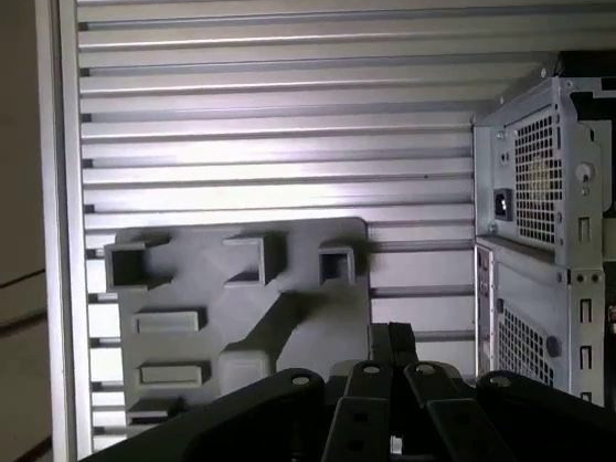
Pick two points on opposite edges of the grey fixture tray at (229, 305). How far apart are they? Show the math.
Real size: about 21.3 cm
Edge pixels: (121, 330), (368, 315)
Apparent size = sqrt((368 - 121)^2 + (330 - 315)^2) = 247 px
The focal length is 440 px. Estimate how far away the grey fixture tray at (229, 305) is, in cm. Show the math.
Distance = focal length * real size / apparent size = 440 * 21.3 / 247 = 37.9 cm
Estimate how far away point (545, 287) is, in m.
0.227
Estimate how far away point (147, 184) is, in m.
0.380
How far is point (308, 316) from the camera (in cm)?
37.0
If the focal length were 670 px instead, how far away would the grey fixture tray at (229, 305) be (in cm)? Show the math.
Distance = focal length * real size / apparent size = 670 * 21.3 / 247 = 57.8 cm
